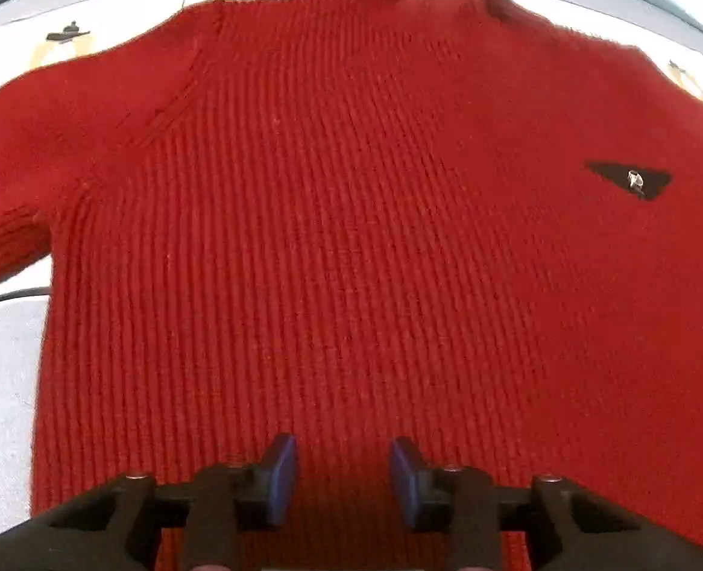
**Question:** Where in the image do you see the red ribbed knit sweater, and how far from the camera (in metres)?
**Answer:** [357, 225], 0.192 m

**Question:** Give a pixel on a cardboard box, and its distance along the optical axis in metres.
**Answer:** I don't see a cardboard box.

**Question:** What's the depth of the surface at [667, 198] in this frame? Reply in plain English.
**Answer:** Looking through the camera, the surface at [667, 198] is about 0.232 m away.

**Question:** How far is the surface at [666, 157] from me, looking through this camera? Reply in plain English.
**Answer:** The range from the camera to the surface at [666, 157] is 0.251 m.

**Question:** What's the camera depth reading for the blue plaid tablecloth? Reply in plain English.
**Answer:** I'd need a view that shows the blue plaid tablecloth, and this one doesn't.

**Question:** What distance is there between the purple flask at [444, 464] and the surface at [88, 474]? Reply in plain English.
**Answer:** There isn't a purple flask in this view.

